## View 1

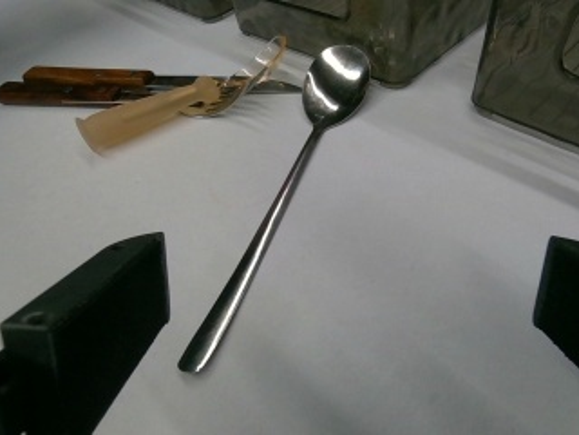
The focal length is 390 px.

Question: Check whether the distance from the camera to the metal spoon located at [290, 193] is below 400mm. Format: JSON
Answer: {"value": true}

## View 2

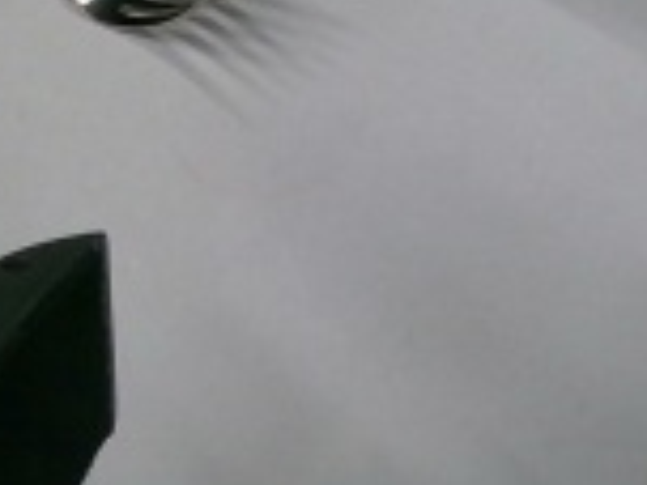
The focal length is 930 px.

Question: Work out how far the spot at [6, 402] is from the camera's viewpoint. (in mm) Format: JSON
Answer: {"value_mm": 71}

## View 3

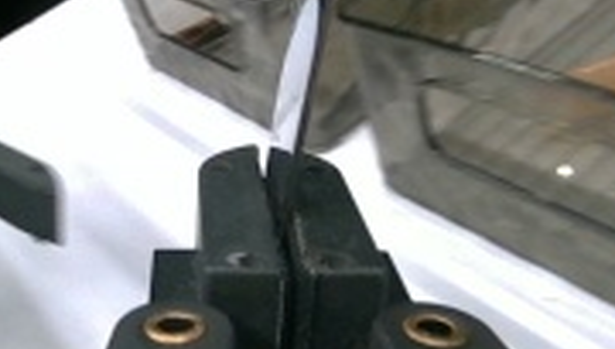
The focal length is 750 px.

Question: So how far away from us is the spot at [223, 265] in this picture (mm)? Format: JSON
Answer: {"value_mm": 77}

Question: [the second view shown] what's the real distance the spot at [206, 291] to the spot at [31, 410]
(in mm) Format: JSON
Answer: {"value_mm": 85}

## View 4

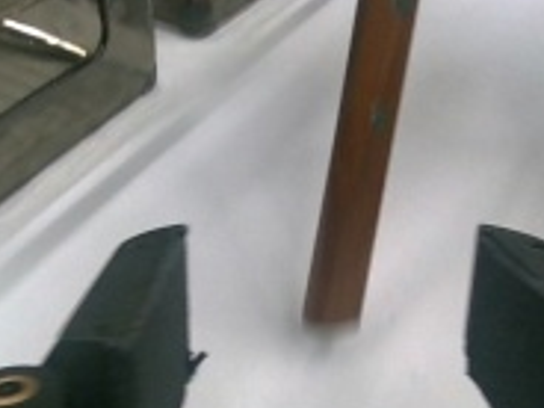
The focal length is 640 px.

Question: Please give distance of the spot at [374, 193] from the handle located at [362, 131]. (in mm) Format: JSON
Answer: {"value_mm": 17}

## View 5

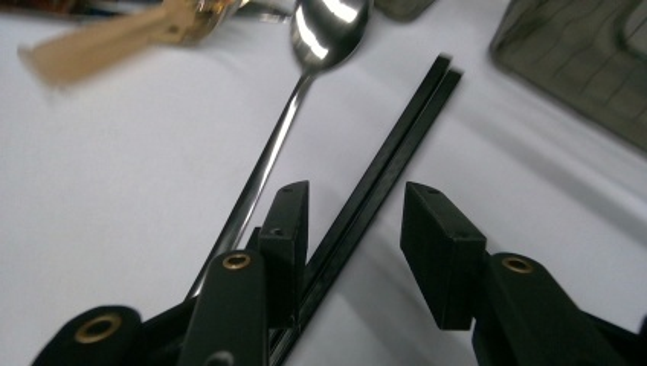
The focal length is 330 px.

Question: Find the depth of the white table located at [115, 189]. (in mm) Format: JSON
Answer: {"value_mm": 139}

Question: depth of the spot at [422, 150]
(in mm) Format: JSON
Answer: {"value_mm": 131}

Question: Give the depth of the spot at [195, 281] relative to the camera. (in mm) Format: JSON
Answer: {"value_mm": 120}

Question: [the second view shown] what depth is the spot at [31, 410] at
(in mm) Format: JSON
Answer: {"value_mm": 75}

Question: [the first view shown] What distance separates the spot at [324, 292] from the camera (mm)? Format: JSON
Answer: {"value_mm": 146}

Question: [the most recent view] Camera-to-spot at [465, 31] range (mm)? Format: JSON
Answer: {"value_mm": 153}

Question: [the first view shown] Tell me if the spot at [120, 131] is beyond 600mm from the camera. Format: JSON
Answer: {"value": false}

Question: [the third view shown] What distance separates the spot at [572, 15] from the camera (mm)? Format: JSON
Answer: {"value_mm": 340}

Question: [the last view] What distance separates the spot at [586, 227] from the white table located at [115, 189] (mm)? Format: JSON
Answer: {"value_mm": 181}

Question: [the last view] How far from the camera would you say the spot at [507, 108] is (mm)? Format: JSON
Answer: {"value_mm": 135}

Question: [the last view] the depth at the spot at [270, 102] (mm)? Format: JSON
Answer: {"value_mm": 148}

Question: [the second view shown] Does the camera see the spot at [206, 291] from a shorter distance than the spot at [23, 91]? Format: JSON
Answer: {"value": true}

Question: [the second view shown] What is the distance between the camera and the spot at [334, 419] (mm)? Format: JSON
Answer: {"value_mm": 142}

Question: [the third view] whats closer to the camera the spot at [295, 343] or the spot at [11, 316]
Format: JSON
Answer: {"value": "spot at [295, 343]"}

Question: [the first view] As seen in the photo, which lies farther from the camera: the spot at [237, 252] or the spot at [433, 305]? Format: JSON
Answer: {"value": "spot at [237, 252]"}

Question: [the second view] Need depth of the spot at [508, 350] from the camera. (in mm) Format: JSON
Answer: {"value_mm": 146}

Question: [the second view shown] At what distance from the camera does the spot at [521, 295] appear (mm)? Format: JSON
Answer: {"value_mm": 152}

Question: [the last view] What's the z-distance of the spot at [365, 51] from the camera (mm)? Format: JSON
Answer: {"value_mm": 154}

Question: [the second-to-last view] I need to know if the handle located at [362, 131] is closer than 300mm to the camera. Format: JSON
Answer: {"value": true}

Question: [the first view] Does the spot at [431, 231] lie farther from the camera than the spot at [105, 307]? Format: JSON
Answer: {"value": true}

